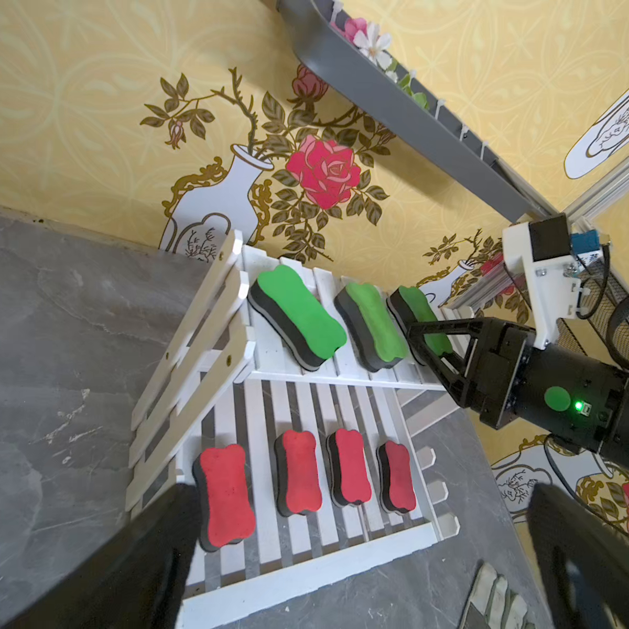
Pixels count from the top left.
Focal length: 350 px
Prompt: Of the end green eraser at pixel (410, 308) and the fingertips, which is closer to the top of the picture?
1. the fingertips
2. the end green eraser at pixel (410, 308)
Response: 2. the end green eraser at pixel (410, 308)

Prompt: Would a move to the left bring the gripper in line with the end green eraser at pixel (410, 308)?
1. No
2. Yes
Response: 1. No

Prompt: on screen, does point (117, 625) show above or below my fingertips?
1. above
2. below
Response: 2. below

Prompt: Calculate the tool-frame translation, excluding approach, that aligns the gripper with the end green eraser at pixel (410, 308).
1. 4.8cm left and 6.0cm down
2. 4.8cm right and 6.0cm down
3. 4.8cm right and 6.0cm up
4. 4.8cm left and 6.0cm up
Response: 2. 4.8cm right and 6.0cm down

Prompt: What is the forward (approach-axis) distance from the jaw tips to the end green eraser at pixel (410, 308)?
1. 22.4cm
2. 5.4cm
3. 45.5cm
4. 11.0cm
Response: 1. 22.4cm

